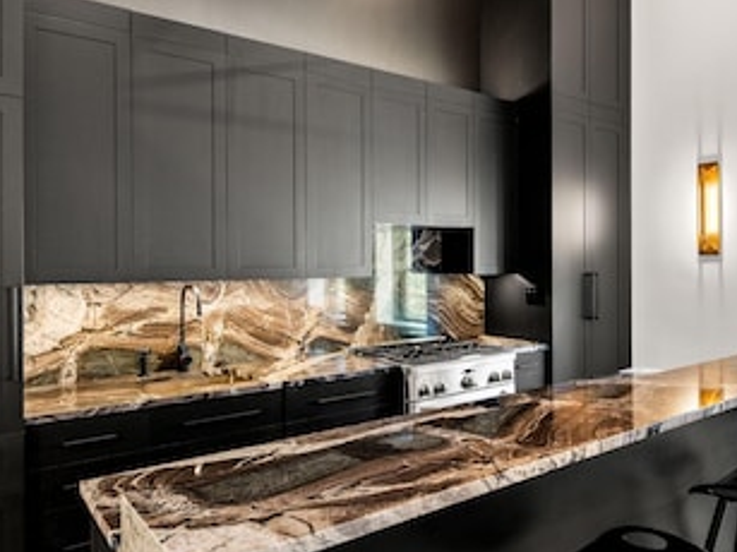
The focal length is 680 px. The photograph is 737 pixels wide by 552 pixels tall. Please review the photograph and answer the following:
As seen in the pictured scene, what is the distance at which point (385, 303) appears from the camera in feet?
14.5

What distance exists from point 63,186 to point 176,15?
1.20 m

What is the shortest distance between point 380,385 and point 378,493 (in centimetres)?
231

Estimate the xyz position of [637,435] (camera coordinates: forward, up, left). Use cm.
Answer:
(164, -40, -68)

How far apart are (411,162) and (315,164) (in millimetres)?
674

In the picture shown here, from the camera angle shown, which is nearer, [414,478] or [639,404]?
[414,478]

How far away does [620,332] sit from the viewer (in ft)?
15.6

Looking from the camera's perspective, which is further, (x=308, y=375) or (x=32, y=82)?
(x=308, y=375)

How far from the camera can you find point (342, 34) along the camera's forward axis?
165 inches

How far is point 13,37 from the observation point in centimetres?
262

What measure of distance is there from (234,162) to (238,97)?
317mm

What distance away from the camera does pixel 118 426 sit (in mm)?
2792

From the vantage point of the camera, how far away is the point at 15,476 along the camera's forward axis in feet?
8.54

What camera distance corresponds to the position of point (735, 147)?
403 cm

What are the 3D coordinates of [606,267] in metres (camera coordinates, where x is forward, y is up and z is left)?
(4.67, 0.06, -1.71)

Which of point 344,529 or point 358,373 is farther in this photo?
point 358,373

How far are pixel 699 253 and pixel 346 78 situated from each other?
2.55 meters

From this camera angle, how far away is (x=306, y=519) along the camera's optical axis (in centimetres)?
120

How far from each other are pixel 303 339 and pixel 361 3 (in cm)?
212

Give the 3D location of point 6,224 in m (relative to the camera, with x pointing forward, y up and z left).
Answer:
(2.61, 0.19, 1.26)

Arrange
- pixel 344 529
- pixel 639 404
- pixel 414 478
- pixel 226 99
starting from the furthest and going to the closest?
pixel 226 99 > pixel 639 404 > pixel 414 478 > pixel 344 529

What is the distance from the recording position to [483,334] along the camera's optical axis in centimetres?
485

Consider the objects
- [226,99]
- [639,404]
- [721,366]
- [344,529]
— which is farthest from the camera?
[226,99]
